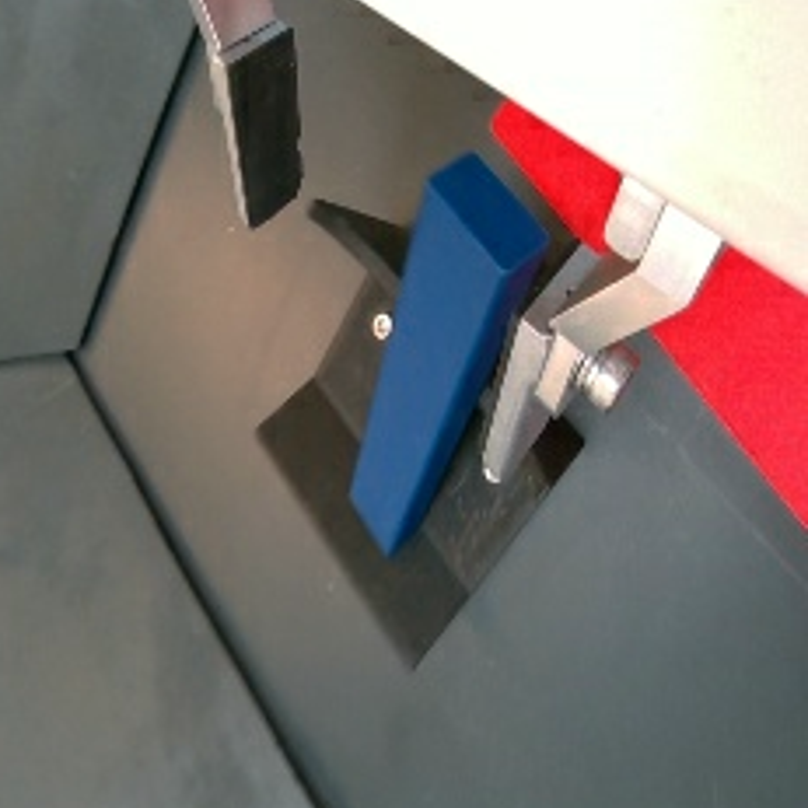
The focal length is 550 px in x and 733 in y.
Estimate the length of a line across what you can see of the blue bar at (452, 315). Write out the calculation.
Real size ≈ 14.5 cm
Edges: (378, 540), (498, 178)
Size in pixels = sqrt((498 - 378)^2 + (540 - 178)^2) = 381 px
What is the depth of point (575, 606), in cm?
24.6
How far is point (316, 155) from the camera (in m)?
0.298
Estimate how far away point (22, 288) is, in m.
0.391
